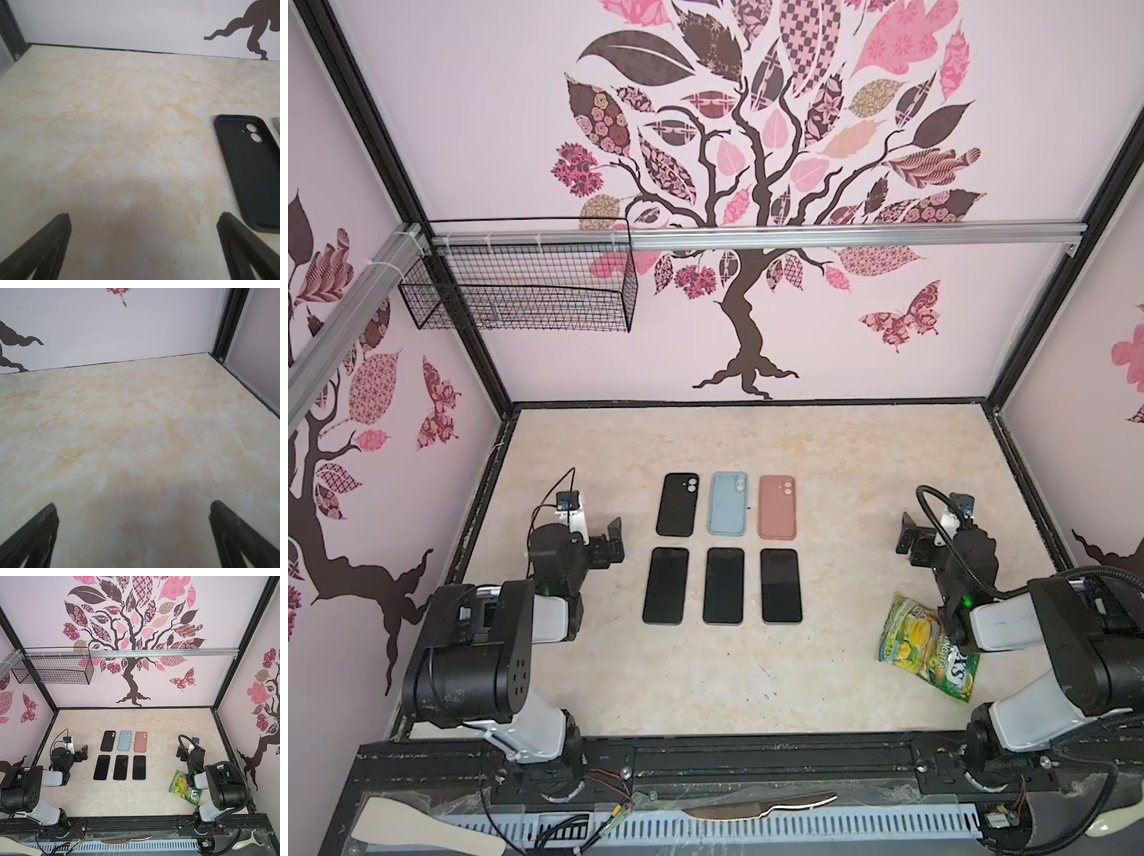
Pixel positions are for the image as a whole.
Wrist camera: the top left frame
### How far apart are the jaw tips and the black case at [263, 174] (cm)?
Close to 18.0 centimetres.

